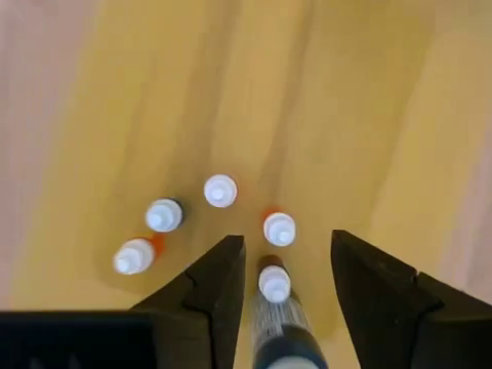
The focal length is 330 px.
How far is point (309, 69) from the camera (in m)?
0.206
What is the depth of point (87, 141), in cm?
20.2
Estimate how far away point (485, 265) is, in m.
0.219
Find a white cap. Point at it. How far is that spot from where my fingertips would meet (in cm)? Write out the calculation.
Where the fingertips would meet: at (289, 242), depth ≈ 10.9 cm
White cap: at (219, 189), depth ≈ 16.7 cm
Forward = object depth - fingertip depth = 16.7 - 10.9 = 5.8 cm
Right of the fingertips ≈ -2.9 cm
Down from the fingertips ≈ -1.7 cm
Straight-line distance = √(forward² + right² + down²) = √(5.8² + (-2.9)² + (-1.7)²) = 6.7 cm
